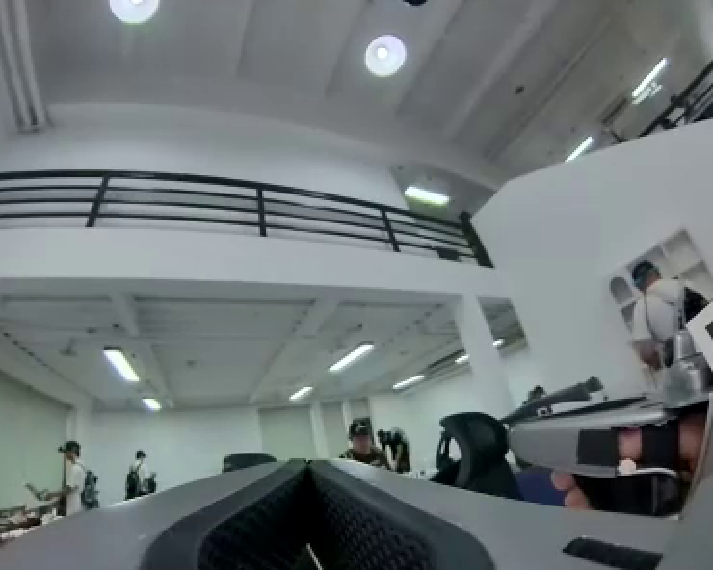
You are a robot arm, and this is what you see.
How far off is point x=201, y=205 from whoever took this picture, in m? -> 2.320 m
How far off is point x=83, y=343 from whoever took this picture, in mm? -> 2331 mm
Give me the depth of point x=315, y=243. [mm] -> 2463 mm
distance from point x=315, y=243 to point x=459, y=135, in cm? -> 499.3 cm
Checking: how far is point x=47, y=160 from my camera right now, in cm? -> 190.2 cm
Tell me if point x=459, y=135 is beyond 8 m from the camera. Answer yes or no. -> no
